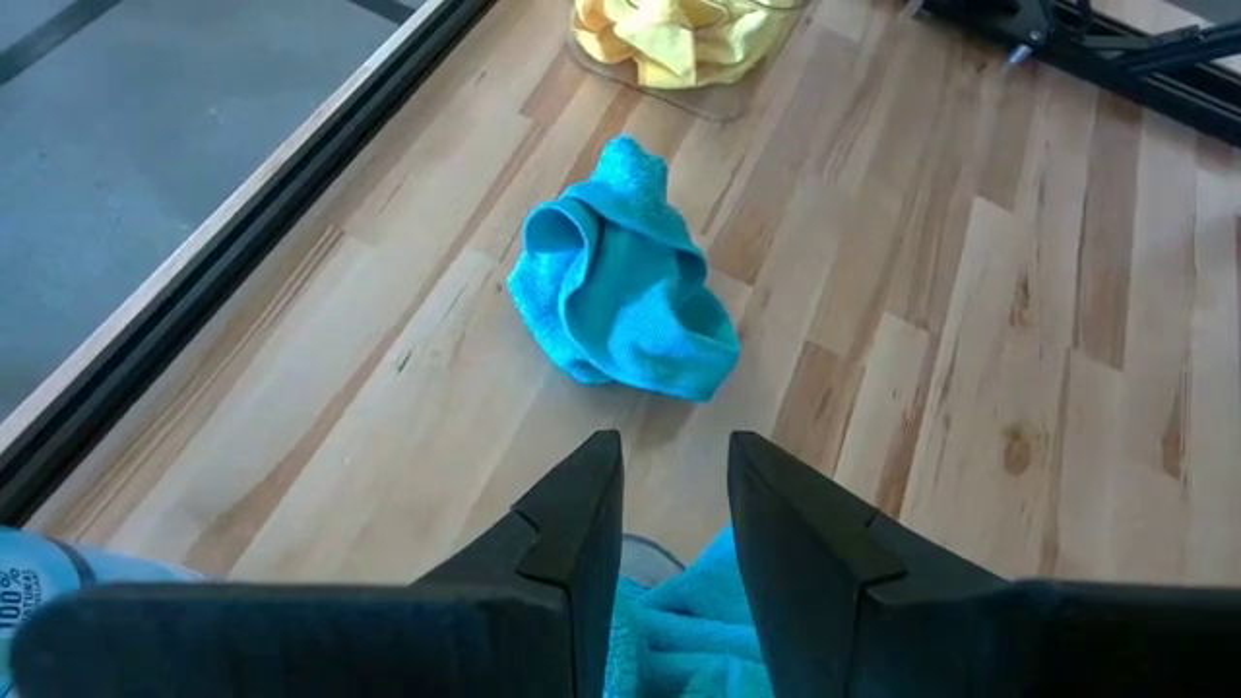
Measured across, the teal cloth at [623, 313] comes to 11.0 cm.
Of the yellow towel and the teal cloth at [623, 313], the one farther from the camera is the yellow towel.
The direct distance between the teal cloth at [623, 313] and the yellow towel at [695, 41] works out to 22.8 cm.
